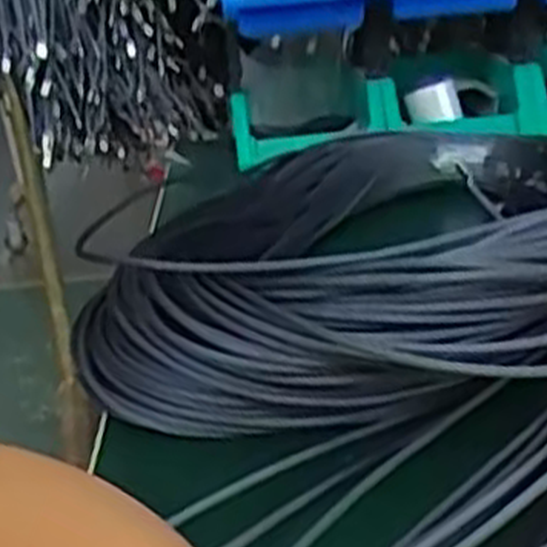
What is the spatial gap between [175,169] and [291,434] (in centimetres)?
63.8

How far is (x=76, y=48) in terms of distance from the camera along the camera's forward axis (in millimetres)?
1268

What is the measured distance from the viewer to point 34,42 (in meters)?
1.26

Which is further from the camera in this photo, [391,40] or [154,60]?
[154,60]

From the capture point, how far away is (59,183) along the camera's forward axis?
55.56 inches

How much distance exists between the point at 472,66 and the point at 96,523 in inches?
32.63

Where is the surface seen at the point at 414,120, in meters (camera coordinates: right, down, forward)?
(0.126, -0.136, 0.969)

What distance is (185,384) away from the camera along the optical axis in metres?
0.48

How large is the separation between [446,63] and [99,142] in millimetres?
459

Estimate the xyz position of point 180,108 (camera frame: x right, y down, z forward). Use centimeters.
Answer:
(-11.2, -19.7, 131.5)

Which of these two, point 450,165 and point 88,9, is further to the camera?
point 88,9

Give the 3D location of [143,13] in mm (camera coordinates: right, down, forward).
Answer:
(-145, -289, 1232)

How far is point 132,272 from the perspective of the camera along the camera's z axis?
0.52 metres

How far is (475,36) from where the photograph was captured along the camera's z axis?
1112 mm

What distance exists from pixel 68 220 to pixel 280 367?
1.04 m

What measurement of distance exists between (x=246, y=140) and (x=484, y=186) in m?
0.23

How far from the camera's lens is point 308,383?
1.464ft

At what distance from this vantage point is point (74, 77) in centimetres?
129.1

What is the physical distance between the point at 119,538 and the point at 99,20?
105.0 cm

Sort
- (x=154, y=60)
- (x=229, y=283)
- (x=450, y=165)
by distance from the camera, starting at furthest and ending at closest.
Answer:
(x=154, y=60), (x=450, y=165), (x=229, y=283)

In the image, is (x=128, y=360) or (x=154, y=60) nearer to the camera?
(x=128, y=360)

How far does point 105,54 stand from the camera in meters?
1.28

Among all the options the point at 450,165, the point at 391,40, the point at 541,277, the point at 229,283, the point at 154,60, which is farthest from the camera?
the point at 154,60
